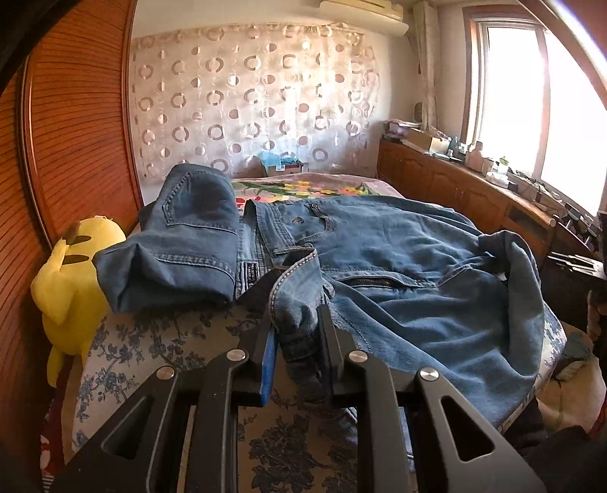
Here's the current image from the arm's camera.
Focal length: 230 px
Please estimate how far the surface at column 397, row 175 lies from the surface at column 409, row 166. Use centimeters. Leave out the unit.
18.4
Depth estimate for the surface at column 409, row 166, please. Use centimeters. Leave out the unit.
182.7
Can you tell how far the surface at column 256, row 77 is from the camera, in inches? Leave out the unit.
63.1
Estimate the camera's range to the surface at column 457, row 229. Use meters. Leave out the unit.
0.375
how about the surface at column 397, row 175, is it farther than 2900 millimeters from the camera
no
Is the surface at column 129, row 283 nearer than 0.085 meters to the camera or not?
no
